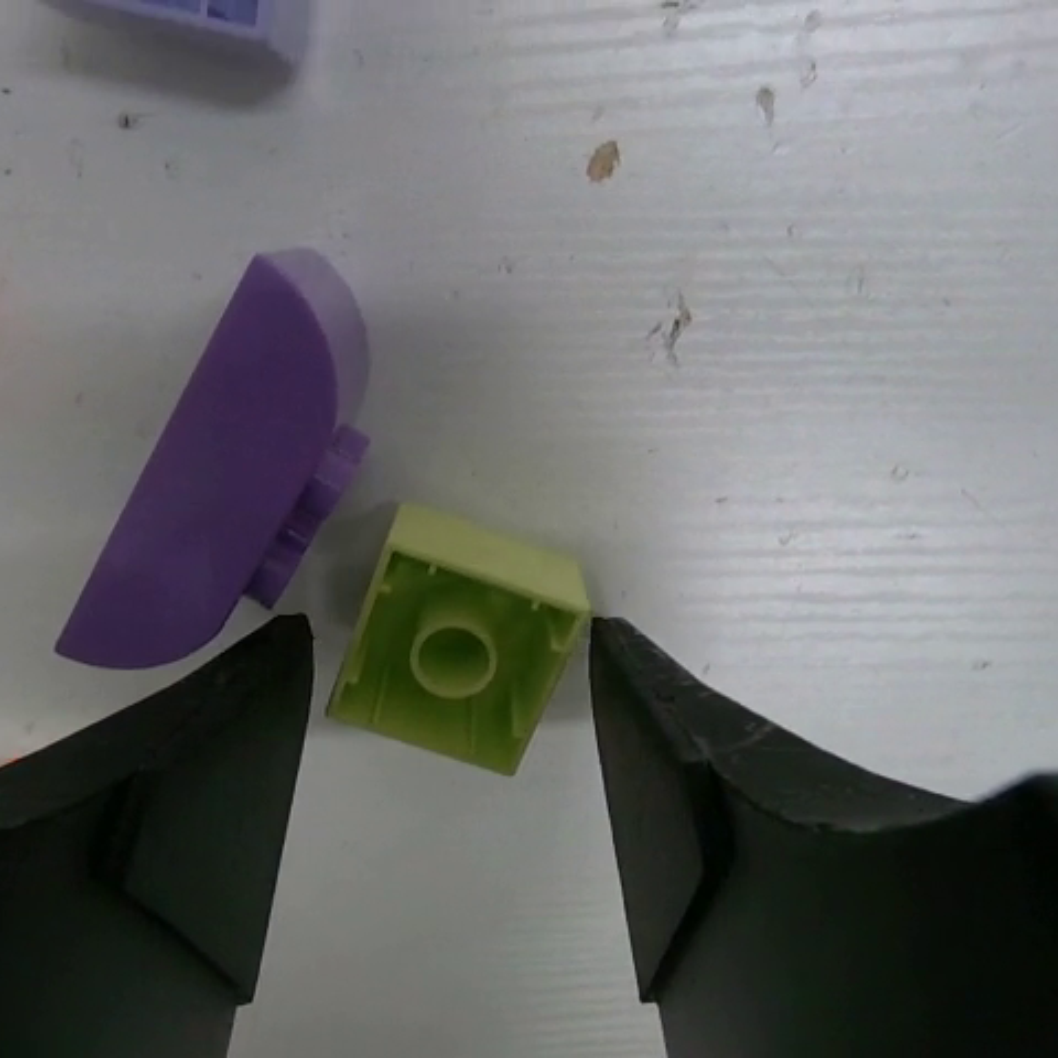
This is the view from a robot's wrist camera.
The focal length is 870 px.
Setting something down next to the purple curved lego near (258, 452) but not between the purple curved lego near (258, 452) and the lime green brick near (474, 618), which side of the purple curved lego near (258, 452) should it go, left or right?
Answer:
left
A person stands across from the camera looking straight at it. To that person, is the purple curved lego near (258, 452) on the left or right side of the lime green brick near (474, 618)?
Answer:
right
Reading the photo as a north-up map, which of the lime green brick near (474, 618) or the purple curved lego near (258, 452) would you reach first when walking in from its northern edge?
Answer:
the purple curved lego
